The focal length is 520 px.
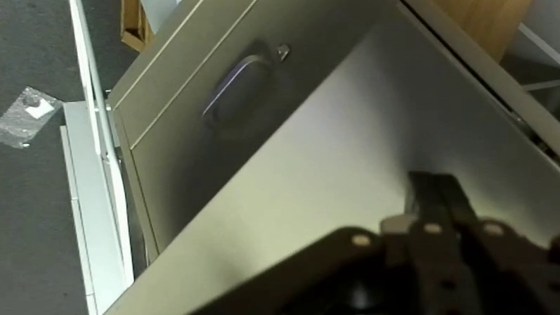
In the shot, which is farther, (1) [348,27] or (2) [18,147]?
(2) [18,147]

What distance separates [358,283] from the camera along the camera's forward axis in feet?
0.379

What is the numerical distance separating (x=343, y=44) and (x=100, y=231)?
119.1cm

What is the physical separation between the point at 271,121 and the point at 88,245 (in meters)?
1.111

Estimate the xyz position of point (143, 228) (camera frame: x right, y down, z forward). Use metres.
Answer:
(-0.143, 0.075, 0.564)

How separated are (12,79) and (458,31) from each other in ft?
4.914

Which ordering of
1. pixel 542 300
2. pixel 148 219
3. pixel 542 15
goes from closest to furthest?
pixel 542 300
pixel 148 219
pixel 542 15

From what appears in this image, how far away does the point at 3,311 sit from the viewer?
2.260m

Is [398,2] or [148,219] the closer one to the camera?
[398,2]

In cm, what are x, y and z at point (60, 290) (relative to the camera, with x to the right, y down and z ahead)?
(-92.1, 56.2, 228.6)

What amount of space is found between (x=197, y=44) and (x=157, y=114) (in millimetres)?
93

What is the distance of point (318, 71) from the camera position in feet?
1.476

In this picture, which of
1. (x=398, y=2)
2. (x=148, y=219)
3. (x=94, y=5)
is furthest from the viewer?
(x=94, y=5)

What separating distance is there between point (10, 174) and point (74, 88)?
1.357 feet

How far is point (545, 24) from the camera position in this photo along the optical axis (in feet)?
3.333

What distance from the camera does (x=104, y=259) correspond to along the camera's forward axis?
1.398m

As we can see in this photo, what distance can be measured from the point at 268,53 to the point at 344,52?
0.096m

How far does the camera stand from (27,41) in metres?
1.498

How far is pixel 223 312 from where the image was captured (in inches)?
3.79

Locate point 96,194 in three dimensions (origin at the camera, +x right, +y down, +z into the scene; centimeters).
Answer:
(-52.0, 10.6, 153.6)

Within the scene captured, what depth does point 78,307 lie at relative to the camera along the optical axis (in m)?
2.396

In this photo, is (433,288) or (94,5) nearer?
(433,288)

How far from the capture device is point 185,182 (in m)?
0.537
